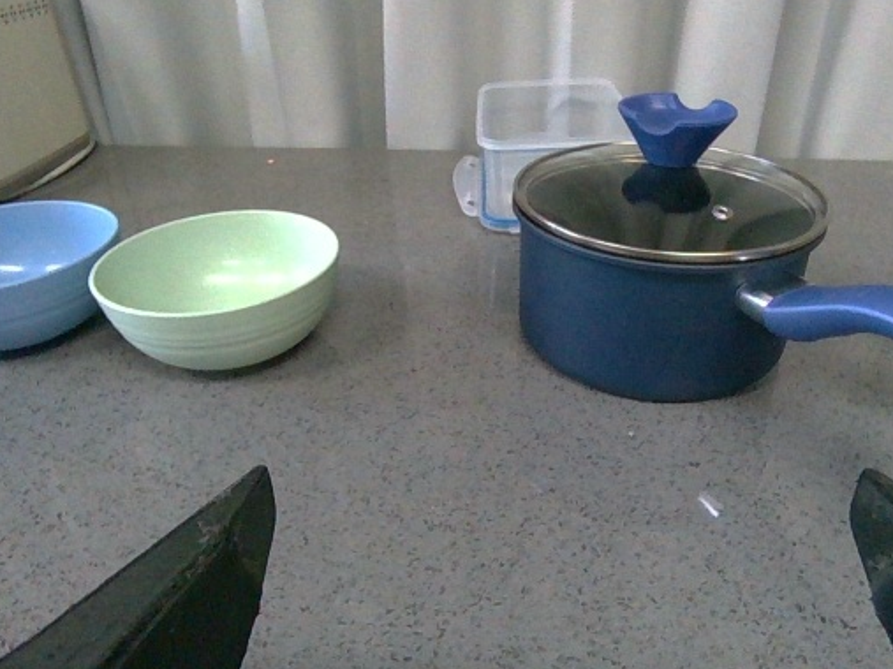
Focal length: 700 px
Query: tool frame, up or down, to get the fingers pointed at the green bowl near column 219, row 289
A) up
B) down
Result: B)
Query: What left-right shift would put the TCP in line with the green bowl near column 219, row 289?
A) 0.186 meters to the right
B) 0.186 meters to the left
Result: B)
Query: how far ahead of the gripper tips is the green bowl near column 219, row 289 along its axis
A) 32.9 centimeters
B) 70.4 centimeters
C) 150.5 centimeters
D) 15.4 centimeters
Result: A)
